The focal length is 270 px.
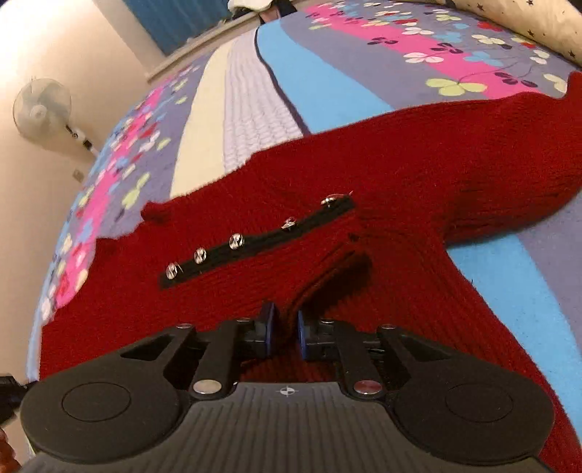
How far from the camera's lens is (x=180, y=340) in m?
0.075

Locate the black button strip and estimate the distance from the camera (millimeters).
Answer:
(255,240), 180 millimeters

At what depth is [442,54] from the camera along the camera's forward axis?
30.8 cm

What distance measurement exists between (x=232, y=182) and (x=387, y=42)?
16.74 inches

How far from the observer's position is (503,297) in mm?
124

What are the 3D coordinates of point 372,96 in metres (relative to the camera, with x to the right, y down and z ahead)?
(0.104, -0.182, 0.290)

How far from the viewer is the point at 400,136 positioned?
0.678 feet

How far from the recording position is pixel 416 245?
0.448 feet

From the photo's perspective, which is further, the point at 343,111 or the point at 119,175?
the point at 119,175

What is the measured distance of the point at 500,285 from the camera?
12.8 cm

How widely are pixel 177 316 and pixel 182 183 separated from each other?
227 millimetres

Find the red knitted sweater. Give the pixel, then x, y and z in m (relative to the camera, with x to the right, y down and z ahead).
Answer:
(418, 160), at (0.098, -0.062, 0.181)

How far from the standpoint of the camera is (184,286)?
0.621 ft

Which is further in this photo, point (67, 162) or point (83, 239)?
point (67, 162)

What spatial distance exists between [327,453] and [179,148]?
0.479 m

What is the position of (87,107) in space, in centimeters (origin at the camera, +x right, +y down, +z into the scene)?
(-135.9, -92.5, 129.9)

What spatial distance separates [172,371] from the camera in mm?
64

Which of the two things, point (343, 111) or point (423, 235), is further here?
point (343, 111)

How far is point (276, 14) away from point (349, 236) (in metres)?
1.742
